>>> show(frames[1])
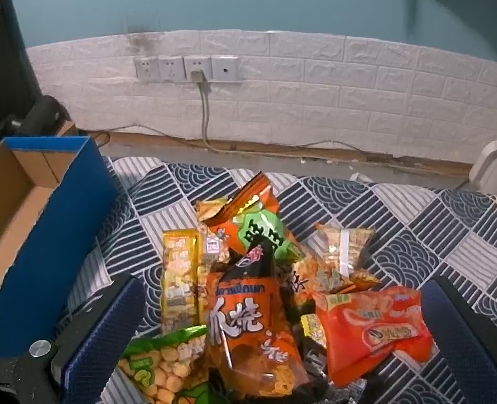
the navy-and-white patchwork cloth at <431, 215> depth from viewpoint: 421 mm
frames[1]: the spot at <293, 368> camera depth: 252 mm
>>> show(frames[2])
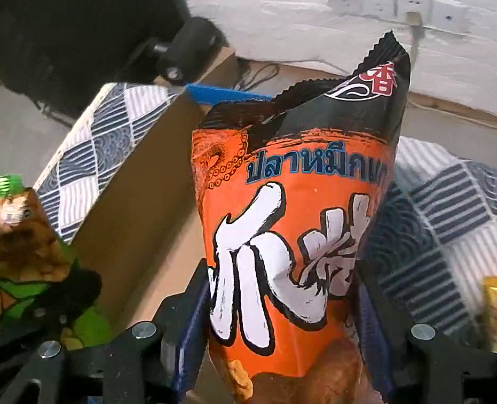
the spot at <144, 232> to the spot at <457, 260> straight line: 321 mm
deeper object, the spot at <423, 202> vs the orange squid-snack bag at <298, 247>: the spot at <423, 202>
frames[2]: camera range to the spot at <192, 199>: 396 mm
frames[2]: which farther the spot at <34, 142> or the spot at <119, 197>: the spot at <34, 142>
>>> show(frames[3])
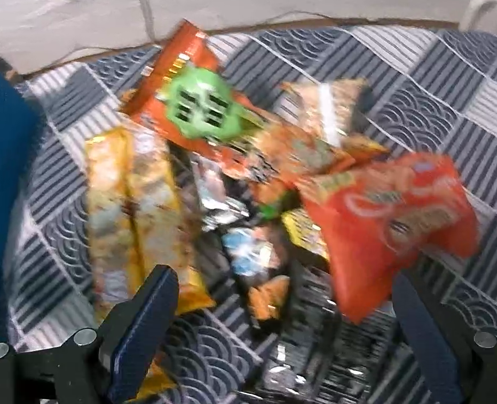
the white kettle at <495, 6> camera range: 503 mm
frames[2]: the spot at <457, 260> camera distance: 262 mm
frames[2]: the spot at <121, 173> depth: 303 mm
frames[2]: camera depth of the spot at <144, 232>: 348 mm
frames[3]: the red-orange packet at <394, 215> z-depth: 205 mm
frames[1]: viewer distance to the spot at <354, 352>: 274 mm
